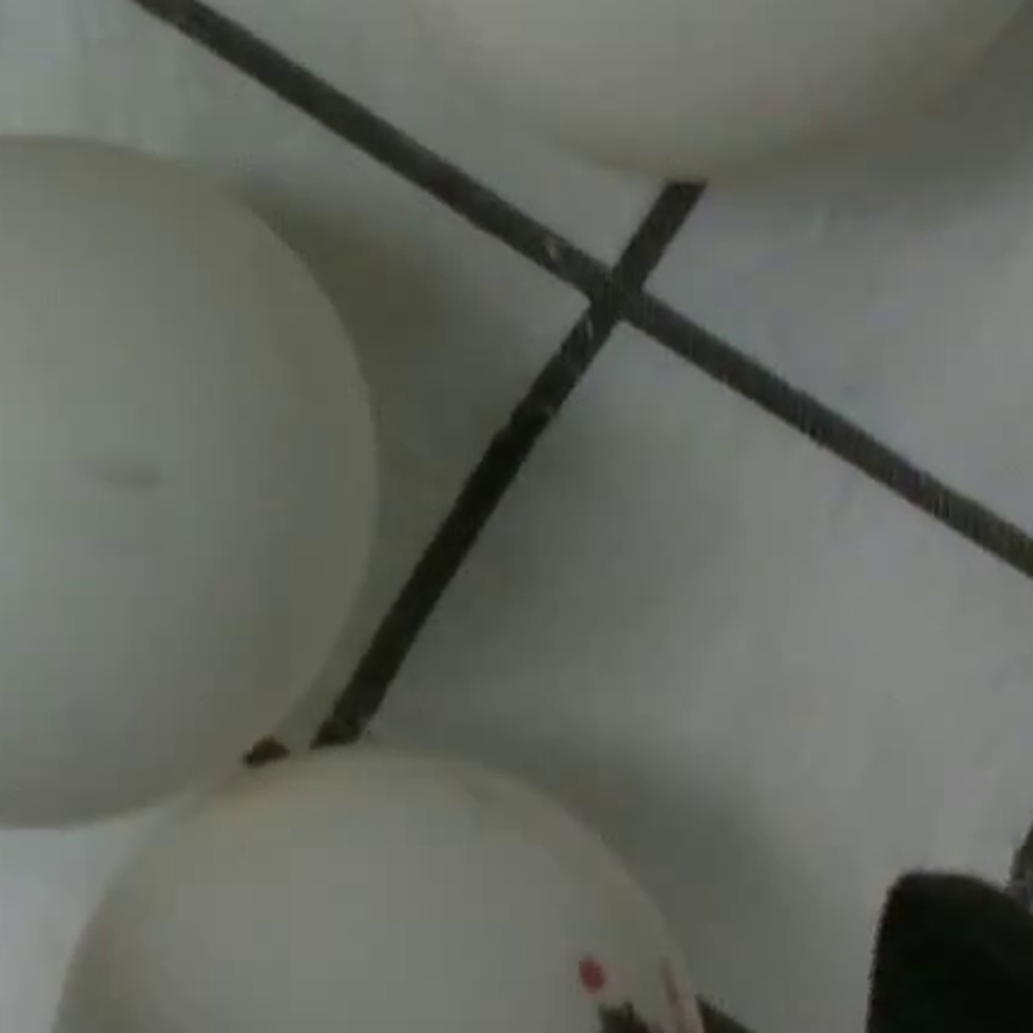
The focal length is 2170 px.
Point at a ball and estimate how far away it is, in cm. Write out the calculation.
Location: (27, 462)
Opposite edges: (31, 140), (31, 825)
Span in the image = 825 - 140 = 685 px
Physical span ≈ 3.8 cm
Depth = focal length * physical span / span in the image = 2170 * 3.8 / 685 = 12.0 cm
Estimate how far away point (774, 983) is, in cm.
15.7
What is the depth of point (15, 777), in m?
0.117
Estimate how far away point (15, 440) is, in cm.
11.0
